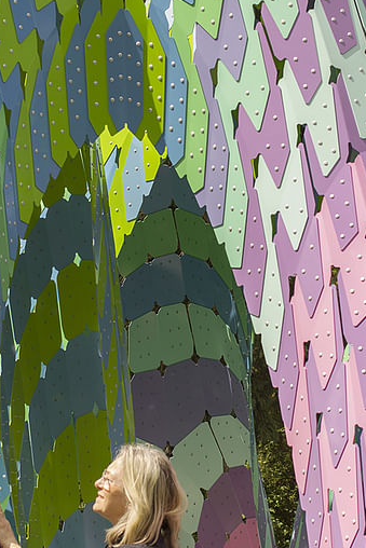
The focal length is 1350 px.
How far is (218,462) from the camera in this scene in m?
9.78

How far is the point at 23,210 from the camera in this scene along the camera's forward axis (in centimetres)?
572

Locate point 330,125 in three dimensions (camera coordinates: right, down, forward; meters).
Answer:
(0.57, -0.57, 5.18)

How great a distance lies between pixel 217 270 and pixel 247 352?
0.61m

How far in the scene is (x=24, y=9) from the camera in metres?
5.45

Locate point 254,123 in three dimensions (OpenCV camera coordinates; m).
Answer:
(0.28, -0.60, 5.34)

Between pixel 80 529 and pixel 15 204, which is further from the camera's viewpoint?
pixel 80 529

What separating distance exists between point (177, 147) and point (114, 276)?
244cm

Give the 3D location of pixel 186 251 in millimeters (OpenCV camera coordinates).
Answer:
(23, -156, 9499)

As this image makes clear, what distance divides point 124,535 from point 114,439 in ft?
9.82

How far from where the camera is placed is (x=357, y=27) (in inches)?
208

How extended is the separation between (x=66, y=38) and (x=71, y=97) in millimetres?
288

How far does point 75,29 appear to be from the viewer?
225 inches

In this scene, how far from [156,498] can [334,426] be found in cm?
84

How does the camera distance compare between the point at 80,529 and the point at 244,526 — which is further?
the point at 244,526

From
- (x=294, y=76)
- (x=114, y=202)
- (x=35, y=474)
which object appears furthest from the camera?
(x=114, y=202)

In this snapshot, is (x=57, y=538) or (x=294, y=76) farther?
(x=57, y=538)

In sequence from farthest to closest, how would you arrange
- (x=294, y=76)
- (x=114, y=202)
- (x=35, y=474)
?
1. (x=114, y=202)
2. (x=35, y=474)
3. (x=294, y=76)

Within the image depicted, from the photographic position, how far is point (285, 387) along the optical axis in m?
5.30

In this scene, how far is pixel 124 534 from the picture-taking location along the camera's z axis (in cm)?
453

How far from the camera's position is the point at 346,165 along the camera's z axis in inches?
203

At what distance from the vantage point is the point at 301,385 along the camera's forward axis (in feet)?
17.1

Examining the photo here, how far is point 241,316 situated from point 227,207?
151 inches
